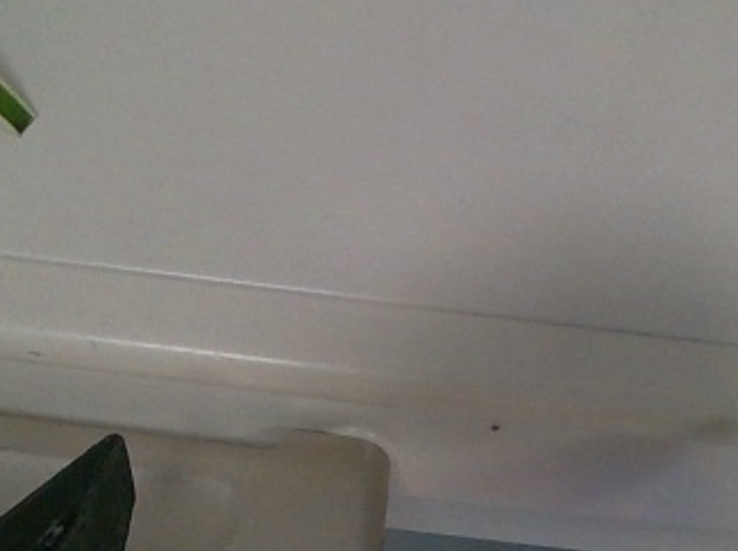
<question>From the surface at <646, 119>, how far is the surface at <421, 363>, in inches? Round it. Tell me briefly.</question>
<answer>Approximately 3 in.</answer>
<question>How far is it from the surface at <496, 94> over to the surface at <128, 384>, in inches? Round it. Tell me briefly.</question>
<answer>Roughly 3 in in a straight line.</answer>
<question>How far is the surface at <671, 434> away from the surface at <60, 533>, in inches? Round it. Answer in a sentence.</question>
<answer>My estimate is 3 in.</answer>
